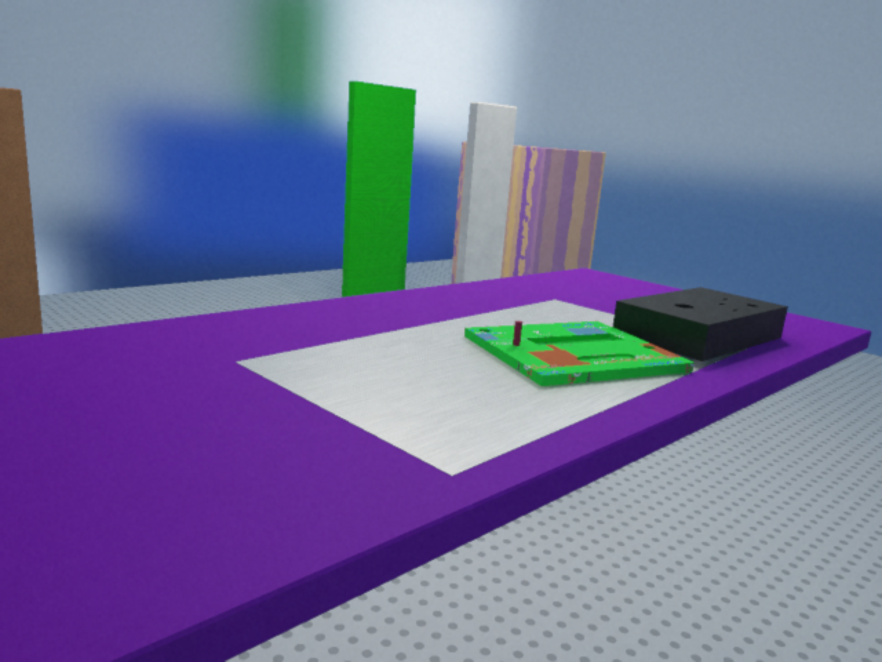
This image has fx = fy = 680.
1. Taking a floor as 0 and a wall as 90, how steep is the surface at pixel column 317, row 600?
90 deg
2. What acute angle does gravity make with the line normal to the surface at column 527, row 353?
0 deg
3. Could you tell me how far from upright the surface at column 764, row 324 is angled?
0 deg
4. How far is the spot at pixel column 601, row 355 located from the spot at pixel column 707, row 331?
139 millimeters
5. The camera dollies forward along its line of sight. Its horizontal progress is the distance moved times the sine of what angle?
74 deg
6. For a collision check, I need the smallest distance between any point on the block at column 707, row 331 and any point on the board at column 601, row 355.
6 millimeters
